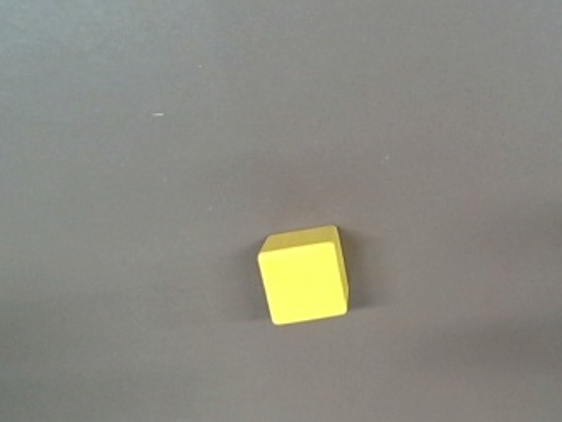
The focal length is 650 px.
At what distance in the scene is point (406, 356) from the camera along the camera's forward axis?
0.47m

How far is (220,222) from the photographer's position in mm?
462

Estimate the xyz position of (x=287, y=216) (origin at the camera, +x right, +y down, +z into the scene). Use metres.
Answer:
(0.006, 0.004, 0.456)

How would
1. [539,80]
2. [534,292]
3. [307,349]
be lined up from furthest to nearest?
[307,349] → [534,292] → [539,80]

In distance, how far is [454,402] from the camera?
46.9 cm

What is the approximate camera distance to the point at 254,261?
0.47 m

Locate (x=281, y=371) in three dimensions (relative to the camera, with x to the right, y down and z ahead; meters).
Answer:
(0.000, 0.120, 0.481)

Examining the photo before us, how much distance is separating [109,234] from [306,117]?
0.16m

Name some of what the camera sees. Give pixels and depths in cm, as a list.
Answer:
- block (302, 279): 40.7 cm

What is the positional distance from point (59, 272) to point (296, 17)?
0.801 ft

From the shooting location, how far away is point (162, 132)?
1.492 ft

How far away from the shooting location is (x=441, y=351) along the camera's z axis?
46.2 centimetres

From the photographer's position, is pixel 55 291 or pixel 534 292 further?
pixel 55 291

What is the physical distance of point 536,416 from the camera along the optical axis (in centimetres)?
46.3

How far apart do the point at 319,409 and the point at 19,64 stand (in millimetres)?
316

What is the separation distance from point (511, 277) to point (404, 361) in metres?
0.10

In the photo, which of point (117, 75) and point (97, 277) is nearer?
point (117, 75)

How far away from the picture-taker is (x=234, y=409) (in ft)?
1.61
